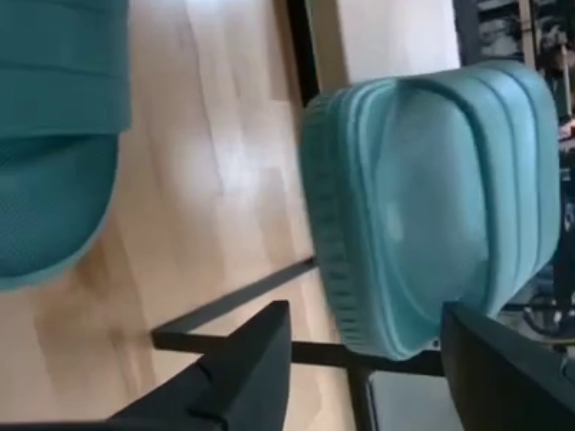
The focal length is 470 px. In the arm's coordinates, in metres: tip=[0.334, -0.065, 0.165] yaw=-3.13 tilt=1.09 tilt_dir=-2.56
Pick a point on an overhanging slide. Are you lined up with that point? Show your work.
Overhanging slide: pixel (438, 201)
Where the gripper would land, going straight down: (20, 312)
Error right in the picture ≈ 0.031 m
Error up in the picture ≈ 0.034 m
Picture right, in the arm's axes = (cos(yaw), sin(yaw)) = (cos(-3.13), sin(-3.13)) = (-1.000, -0.012)
Picture up, in the arm's axes = (-sin(yaw), cos(yaw)) = (0.012, -1.000)
Move = error right · picture right + error up · picture up = 0.031 · (-1.000, -0.012) + 0.034 · (0.012, -1.000) = (-0.031, -0.034) m
Target = tip + move = (0.334, -0.065) + (-0.031, -0.034) = (0.303, -0.099) m
Length of the move = √((-0.031)² + (-0.034)²) = 0.046 m
Lined up (within 0.02 m)? 0.046 ≥ 0.02, so no
